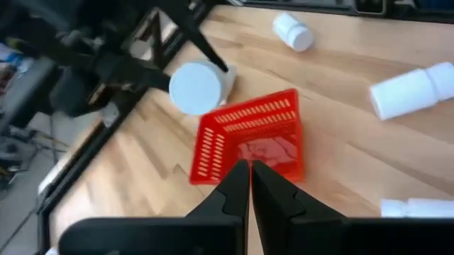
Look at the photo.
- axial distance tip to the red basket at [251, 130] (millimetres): 239
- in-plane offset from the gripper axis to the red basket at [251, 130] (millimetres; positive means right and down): [24, 68]
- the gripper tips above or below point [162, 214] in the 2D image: above
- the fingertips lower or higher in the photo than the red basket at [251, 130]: lower
